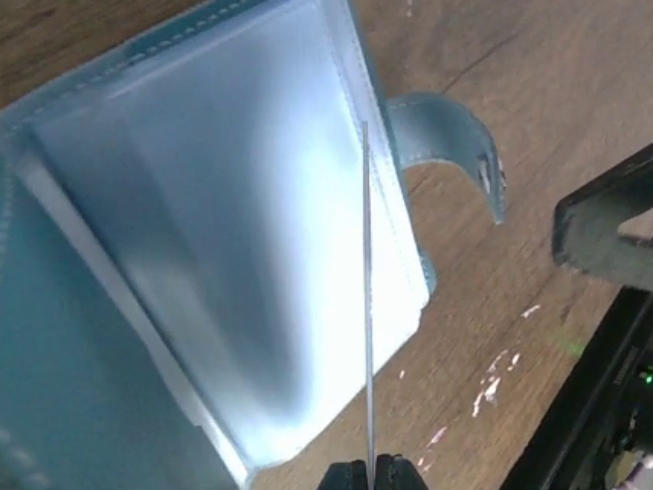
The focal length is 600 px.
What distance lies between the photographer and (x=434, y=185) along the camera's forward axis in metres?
0.192

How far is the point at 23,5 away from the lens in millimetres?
102

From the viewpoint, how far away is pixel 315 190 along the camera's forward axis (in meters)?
0.138

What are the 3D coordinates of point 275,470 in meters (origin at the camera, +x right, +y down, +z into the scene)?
(-0.014, 0.063, 0.166)

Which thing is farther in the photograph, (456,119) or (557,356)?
(557,356)

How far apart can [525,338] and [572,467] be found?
118mm

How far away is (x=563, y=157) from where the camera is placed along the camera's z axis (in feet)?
0.843

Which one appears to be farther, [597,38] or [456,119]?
[597,38]

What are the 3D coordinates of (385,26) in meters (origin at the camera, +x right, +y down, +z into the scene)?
(0.016, -0.058, 0.162)

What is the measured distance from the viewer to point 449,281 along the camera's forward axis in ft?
0.692

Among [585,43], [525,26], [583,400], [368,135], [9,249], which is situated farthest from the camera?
[583,400]

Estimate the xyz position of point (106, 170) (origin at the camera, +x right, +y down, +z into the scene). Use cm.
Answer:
(-3.8, -1.3, 10.6)

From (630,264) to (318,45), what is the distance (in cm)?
8.5

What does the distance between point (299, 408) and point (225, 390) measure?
0.073 feet

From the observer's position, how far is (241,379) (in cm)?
13.7

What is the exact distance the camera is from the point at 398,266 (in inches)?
6.57

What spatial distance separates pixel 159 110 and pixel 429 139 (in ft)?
0.250

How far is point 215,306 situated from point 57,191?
38 millimetres

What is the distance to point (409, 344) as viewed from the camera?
0.661ft

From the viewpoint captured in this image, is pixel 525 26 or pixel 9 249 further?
pixel 525 26

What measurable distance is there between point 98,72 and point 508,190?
0.163 metres

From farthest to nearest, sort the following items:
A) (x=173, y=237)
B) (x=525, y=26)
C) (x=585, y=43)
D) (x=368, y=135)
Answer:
(x=585, y=43) > (x=525, y=26) > (x=368, y=135) > (x=173, y=237)

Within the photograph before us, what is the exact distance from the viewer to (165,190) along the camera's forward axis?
4.47 inches
